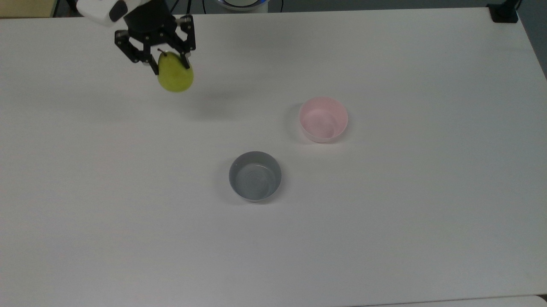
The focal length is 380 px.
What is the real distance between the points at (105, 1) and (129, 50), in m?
0.145
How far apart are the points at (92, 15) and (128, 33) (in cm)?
11.2
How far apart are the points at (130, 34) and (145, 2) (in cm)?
8.2
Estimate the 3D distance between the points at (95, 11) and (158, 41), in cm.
14.7
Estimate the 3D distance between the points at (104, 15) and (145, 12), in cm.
7.3
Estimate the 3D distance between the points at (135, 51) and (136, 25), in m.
0.098
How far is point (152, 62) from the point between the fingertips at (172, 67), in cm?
4.0
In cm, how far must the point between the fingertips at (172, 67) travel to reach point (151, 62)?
4.5
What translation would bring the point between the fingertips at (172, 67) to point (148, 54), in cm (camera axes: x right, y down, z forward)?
-2.8, -1.1, -5.4
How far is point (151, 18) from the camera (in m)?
0.600
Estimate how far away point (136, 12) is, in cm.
58.5
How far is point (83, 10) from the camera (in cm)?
54.4
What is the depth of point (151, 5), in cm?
58.5
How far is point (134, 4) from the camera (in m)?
0.559
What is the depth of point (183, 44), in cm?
70.1
